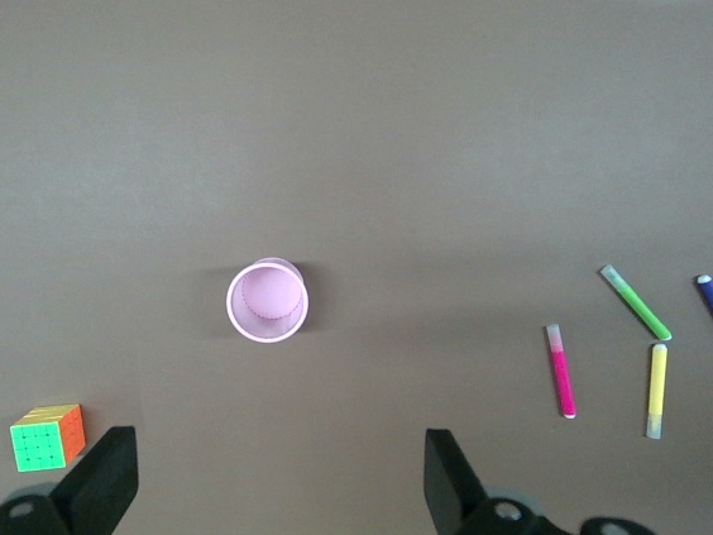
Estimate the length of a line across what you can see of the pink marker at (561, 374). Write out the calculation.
Real size ≈ 13.2 cm
Edges: (552, 324), (569, 417)
Apparent size = √((569 − 552)² + (417 − 324)²) = 95 px
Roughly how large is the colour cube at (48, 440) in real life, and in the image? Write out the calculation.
Real size ≈ 8.1 cm
Edges: (43, 406), (52, 468)
Apparent size = √((52 − 43)² + (468 − 406)²) = 63 px
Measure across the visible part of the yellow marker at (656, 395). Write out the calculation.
Real size ≈ 13.3 cm
Edges: (653, 438), (660, 345)
Apparent size = √((660 − 653)² + (438 − 345)²) = 93 px
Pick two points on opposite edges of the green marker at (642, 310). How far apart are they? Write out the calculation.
Real size ≈ 13.4 cm
Edges: (605, 267), (668, 340)
Apparent size = √((668 − 605)² + (340 − 267)²) = 96 px
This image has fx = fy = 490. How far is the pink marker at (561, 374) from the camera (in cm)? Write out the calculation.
Distance = focal length × real size ÷ apparent size = 490 × 13.2 ÷ 95 = 68.1 cm
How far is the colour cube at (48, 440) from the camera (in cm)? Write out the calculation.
Distance = focal length × real size ÷ apparent size = 490 × 8.1 ÷ 63 = 63.0 cm
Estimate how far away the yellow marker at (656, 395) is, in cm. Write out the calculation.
Distance = focal length × real size ÷ apparent size = 490 × 13.3 ÷ 93 = 70.1 cm
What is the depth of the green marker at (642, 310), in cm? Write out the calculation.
Distance = focal length × real size ÷ apparent size = 490 × 13.4 ÷ 96 = 68.4 cm
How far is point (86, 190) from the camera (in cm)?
61.9
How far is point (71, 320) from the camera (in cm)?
63.9
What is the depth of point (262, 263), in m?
0.561
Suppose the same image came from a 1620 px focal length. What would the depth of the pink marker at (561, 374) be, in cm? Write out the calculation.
Distance = focal length × real size ÷ apparent size = 1620 × 13.2 ÷ 95 = 225.1 cm
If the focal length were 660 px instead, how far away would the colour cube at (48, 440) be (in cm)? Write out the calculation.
Distance = focal length × real size ÷ apparent size = 660 × 8.1 ÷ 63 = 84.9 cm
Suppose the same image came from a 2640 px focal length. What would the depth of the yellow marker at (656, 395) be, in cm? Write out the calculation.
Distance = focal length × real size ÷ apparent size = 2640 × 13.3 ÷ 93 = 377.5 cm
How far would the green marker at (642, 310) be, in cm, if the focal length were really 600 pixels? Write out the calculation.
Distance = focal length × real size ÷ apparent size = 600 × 13.4 ÷ 96 = 83.8 cm
